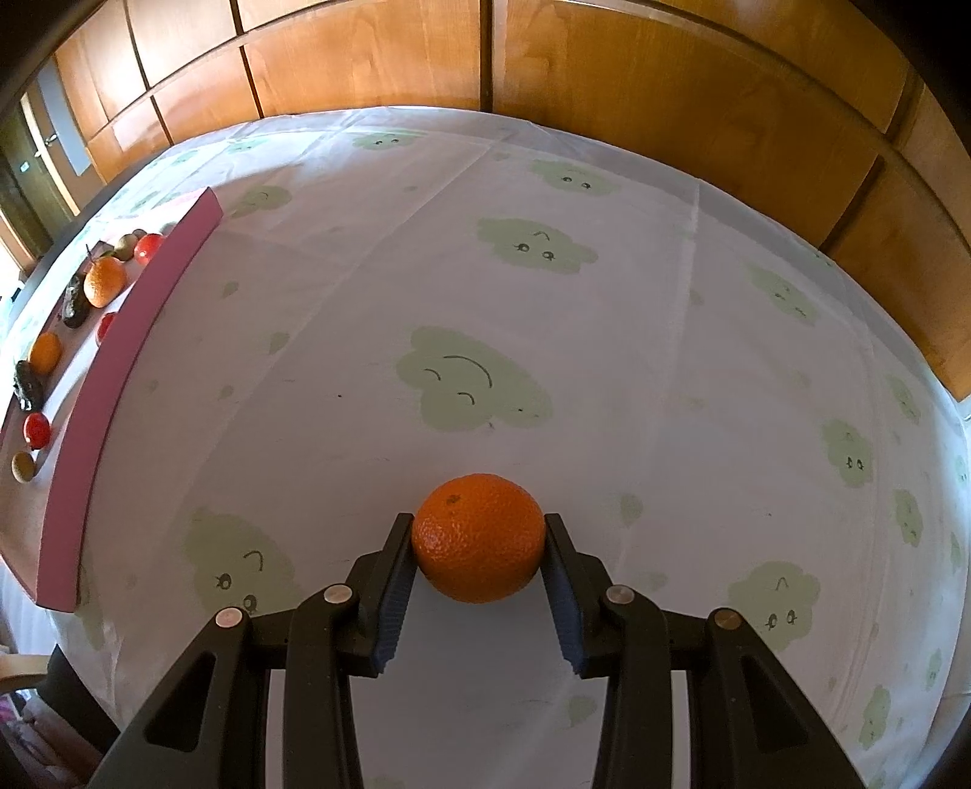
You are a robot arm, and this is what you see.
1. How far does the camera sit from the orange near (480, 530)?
3.9 inches
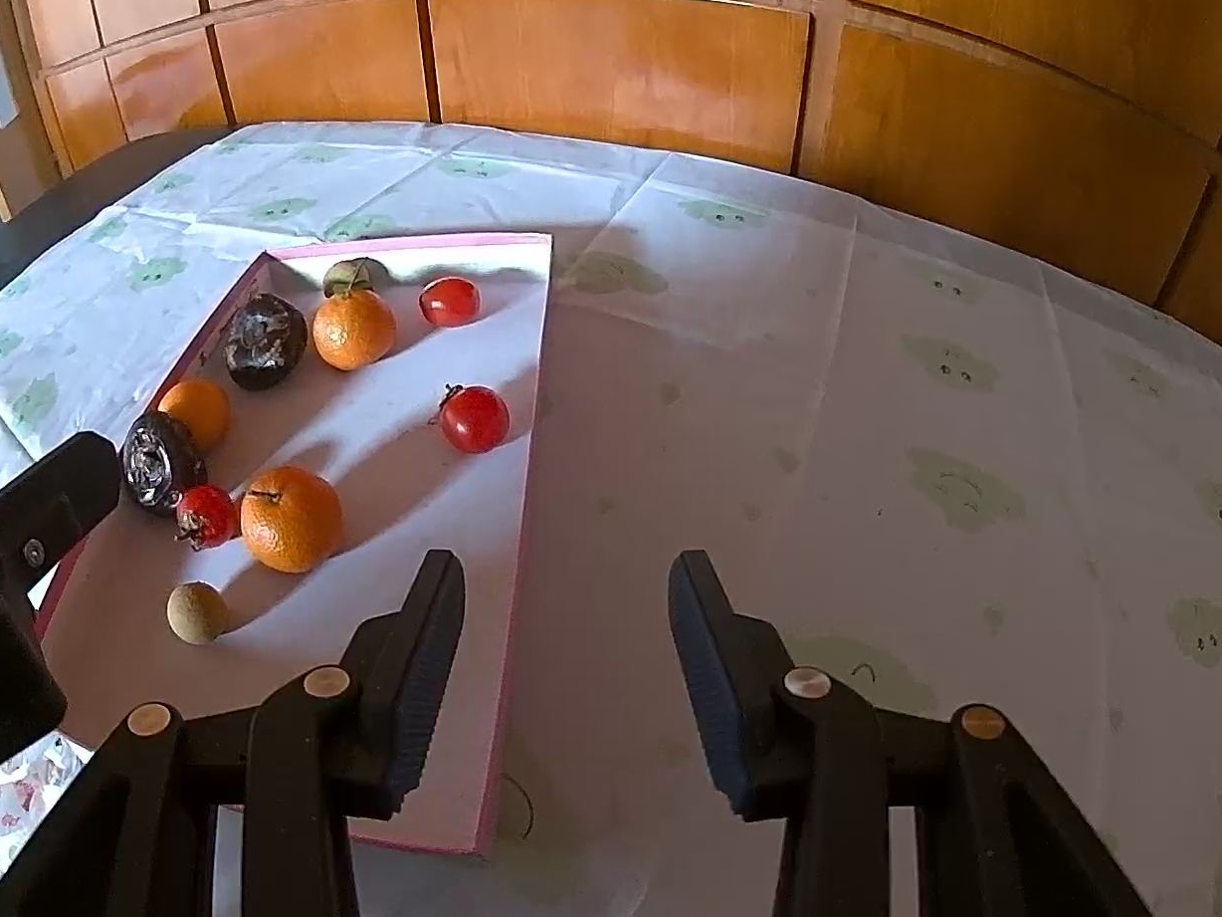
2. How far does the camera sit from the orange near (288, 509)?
7.9 inches
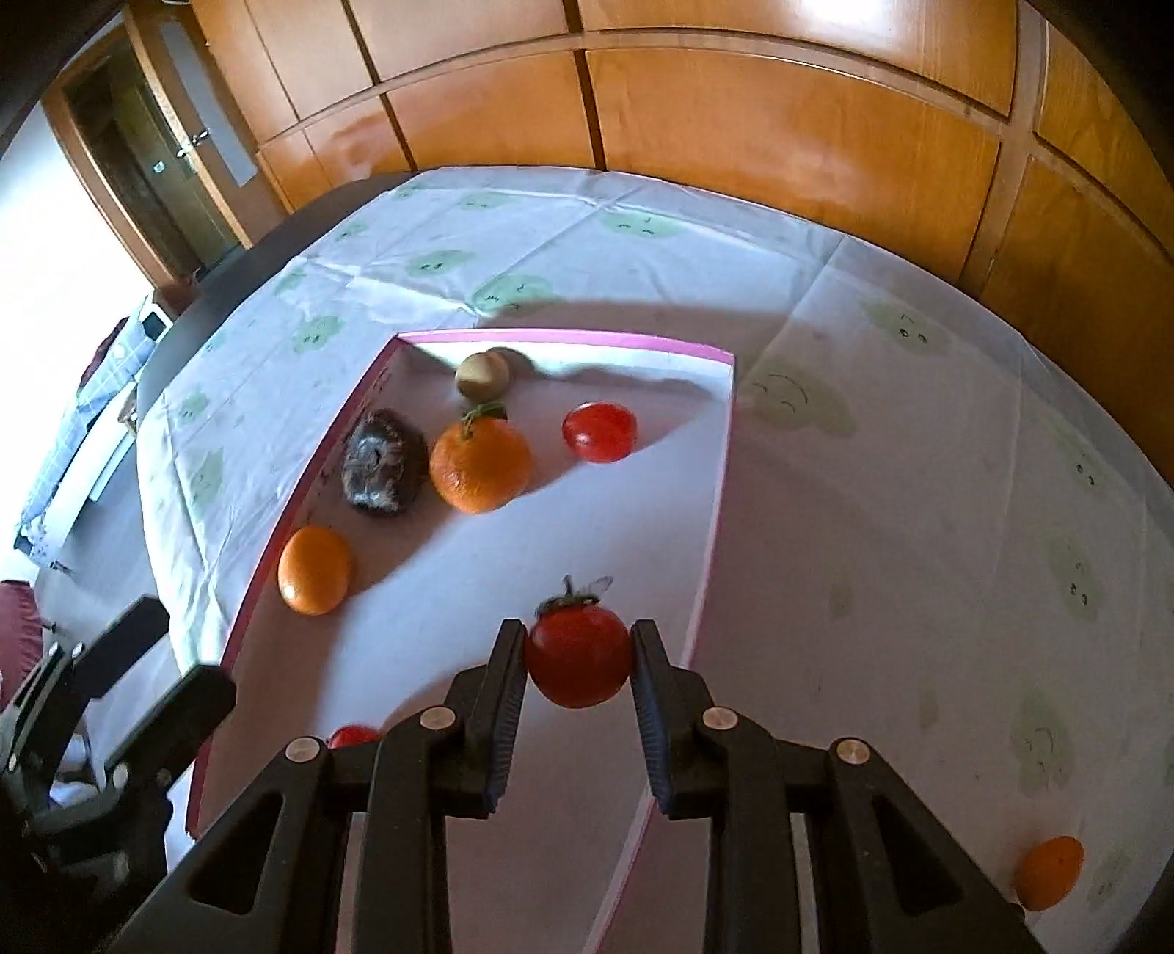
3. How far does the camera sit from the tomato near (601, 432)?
7.3 inches
